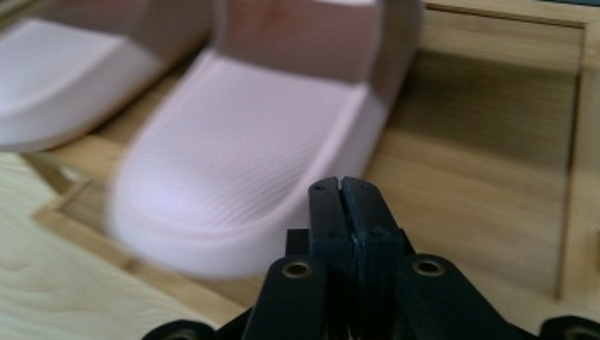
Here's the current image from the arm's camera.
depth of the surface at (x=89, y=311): 33.8 centimetres
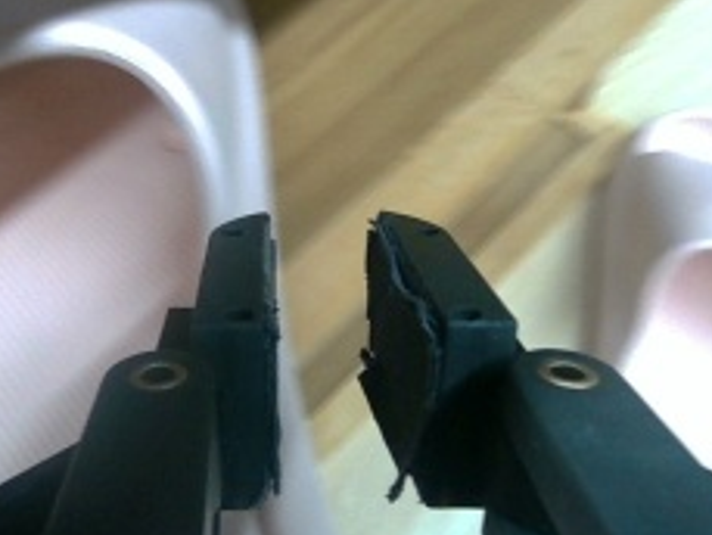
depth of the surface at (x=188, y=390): 7.4 centimetres
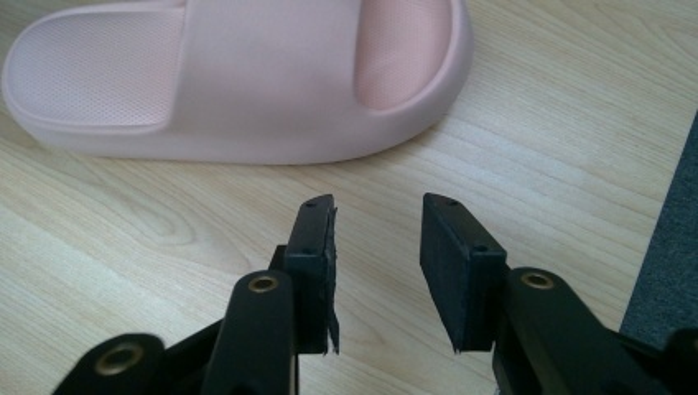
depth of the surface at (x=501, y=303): 7.4 centimetres
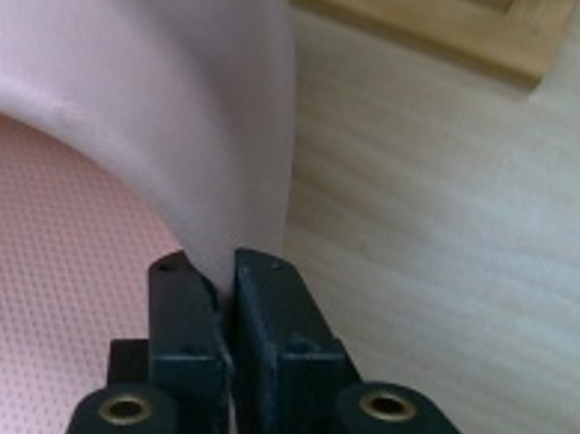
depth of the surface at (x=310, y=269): 23.2 centimetres
